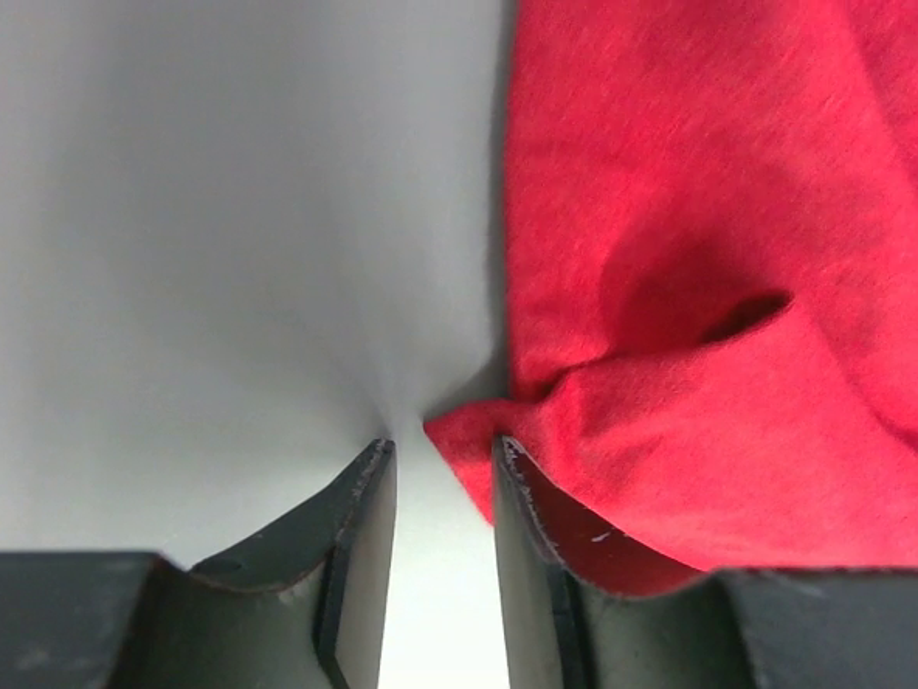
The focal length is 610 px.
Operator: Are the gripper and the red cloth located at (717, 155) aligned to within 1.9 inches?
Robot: nope
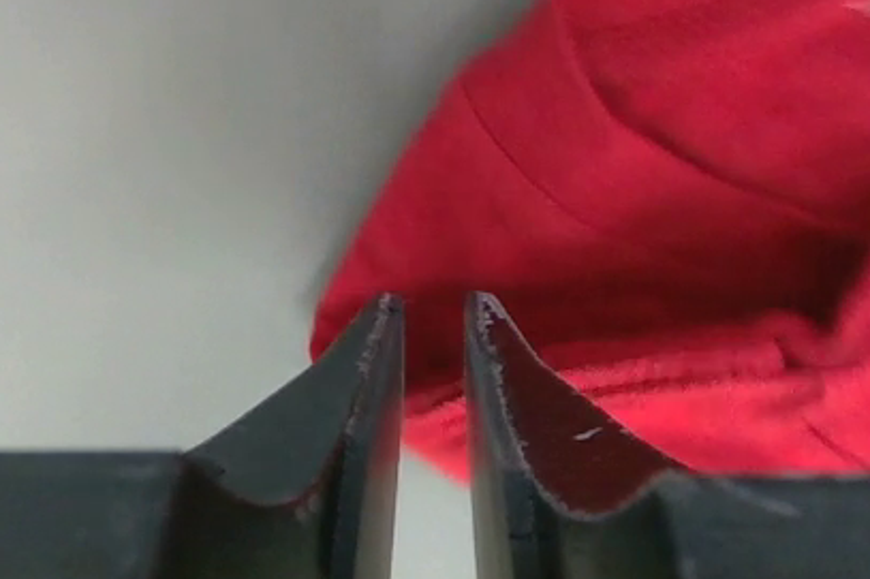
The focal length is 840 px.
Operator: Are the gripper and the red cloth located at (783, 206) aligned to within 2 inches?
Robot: nope
